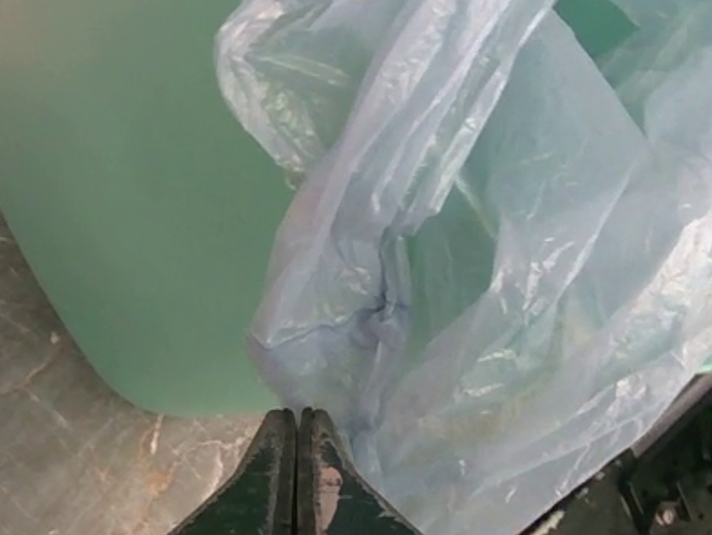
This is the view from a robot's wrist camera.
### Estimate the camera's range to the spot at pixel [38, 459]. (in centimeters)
31.4 cm

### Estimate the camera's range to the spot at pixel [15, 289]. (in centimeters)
32.6 cm

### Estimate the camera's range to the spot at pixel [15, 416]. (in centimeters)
31.3 cm

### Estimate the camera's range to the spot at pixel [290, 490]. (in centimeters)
10.0 cm

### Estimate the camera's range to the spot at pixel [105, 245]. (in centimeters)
25.4 cm

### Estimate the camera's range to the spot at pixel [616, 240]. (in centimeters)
14.0 cm

